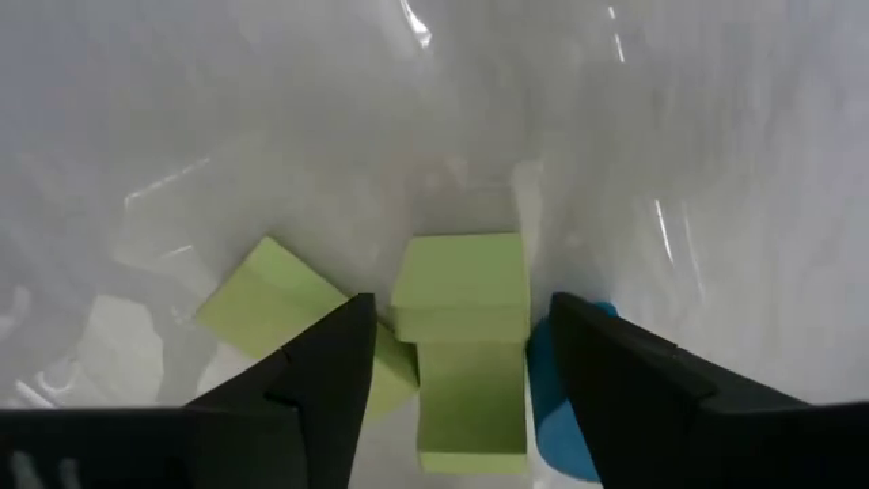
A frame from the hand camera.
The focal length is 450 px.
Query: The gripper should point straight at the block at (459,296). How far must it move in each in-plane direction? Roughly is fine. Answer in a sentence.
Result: To center the block at (459,296) on the tool axis, the gripper moves 0cm to the left and 1cm up.
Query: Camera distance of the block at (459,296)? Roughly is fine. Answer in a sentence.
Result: The block at (459,296) lies at roughly 10cm from the camera.
